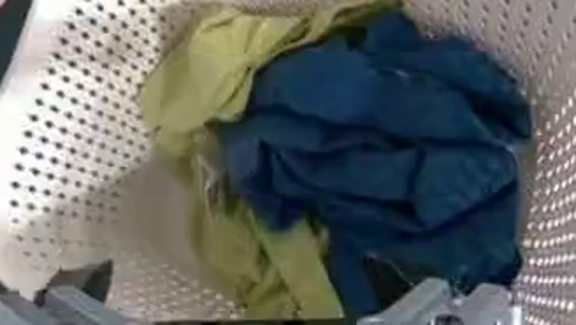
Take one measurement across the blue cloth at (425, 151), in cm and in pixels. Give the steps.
Actual size: about 22.7 cm
Opposite edges: (237, 191), (529, 130)
Size in the image = sqrt((529 - 237)^2 + (191 - 130)^2) = 298 px
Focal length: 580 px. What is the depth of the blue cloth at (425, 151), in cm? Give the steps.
Distance = focal length * actual size / size in the image = 580 * 22.7 / 298 = 44.2 cm
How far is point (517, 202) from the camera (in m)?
0.42
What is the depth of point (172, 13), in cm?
52.5
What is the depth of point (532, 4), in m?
0.35
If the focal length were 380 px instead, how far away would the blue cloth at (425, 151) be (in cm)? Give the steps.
Distance = focal length * actual size / size in the image = 380 * 22.7 / 298 = 28.9 cm
